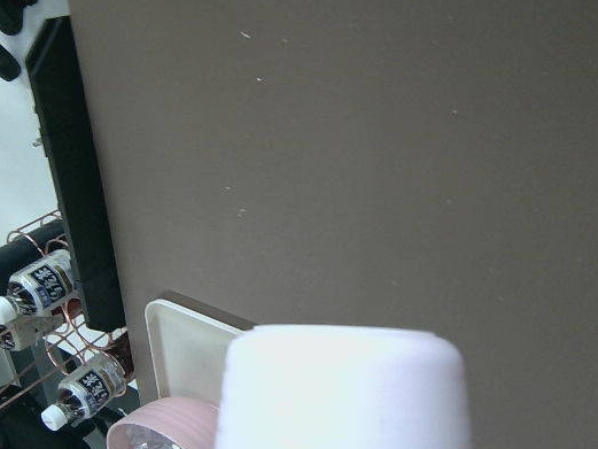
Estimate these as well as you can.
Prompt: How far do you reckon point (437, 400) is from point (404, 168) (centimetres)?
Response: I'd say 33.0 centimetres.

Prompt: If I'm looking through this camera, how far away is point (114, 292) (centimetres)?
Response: 68.2 centimetres or so.

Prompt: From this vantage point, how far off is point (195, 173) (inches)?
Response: 20.8 inches from the camera.

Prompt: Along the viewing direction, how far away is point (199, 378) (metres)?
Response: Depth: 0.677 metres.

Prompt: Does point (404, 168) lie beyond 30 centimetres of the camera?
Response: yes

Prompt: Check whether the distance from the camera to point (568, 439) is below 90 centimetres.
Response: yes

